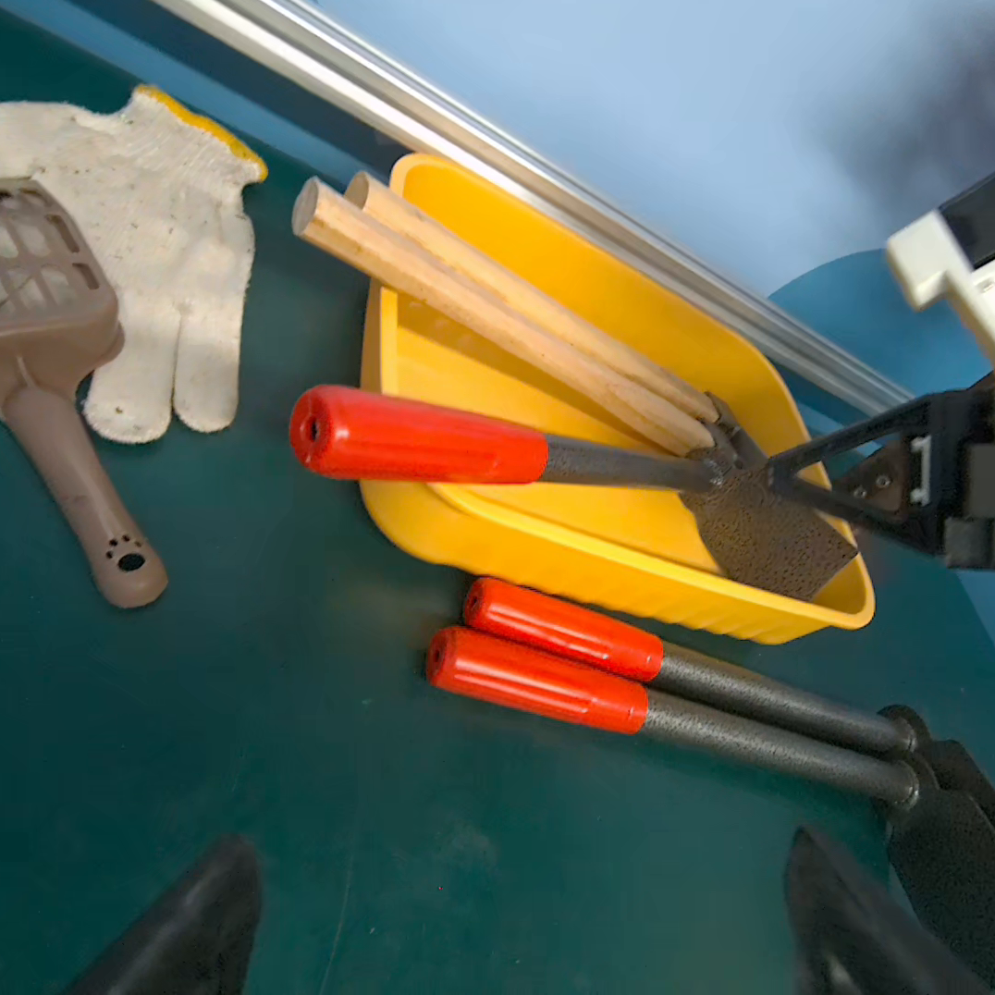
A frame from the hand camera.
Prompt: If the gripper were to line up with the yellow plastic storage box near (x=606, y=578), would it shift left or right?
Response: Easy: right.

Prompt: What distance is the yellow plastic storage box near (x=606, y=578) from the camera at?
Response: 314 mm or so.

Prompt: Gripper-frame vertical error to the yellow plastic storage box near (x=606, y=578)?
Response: The gripper should go 91 mm down.

